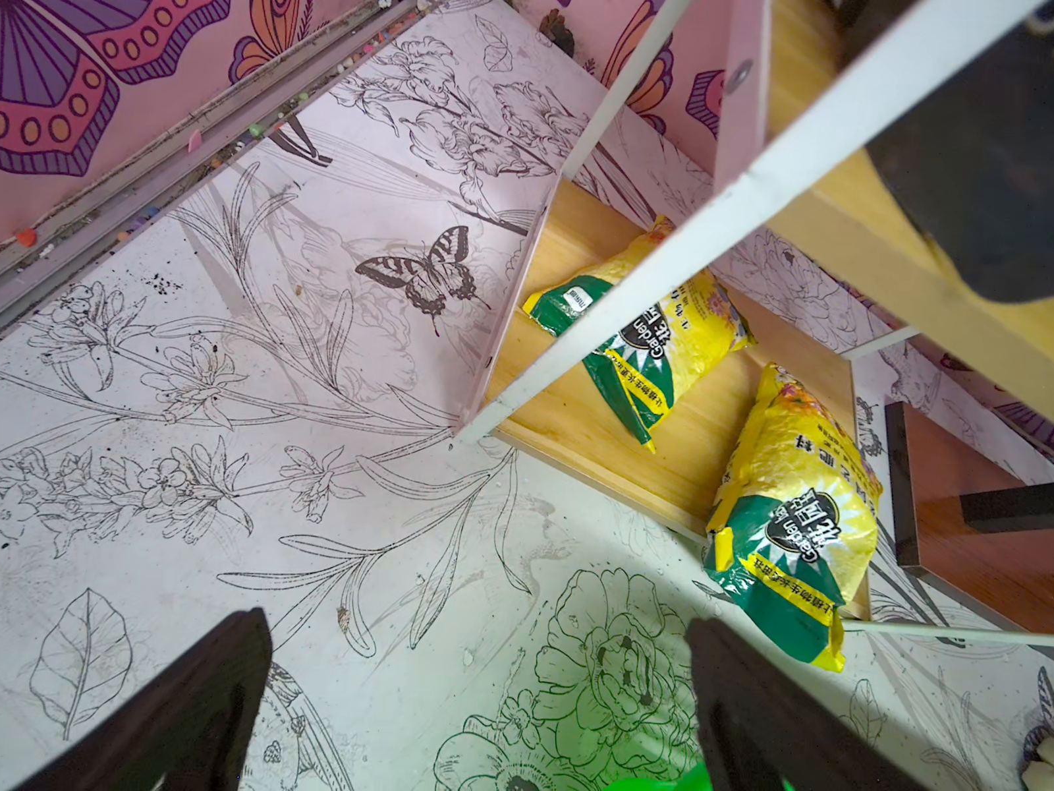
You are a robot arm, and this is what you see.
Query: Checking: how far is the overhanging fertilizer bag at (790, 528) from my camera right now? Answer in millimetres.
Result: Its depth is about 240 mm.
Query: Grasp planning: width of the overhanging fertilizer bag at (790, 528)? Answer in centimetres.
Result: 9.1 cm
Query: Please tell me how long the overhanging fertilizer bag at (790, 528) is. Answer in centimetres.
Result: Looks like 13.0 cm.
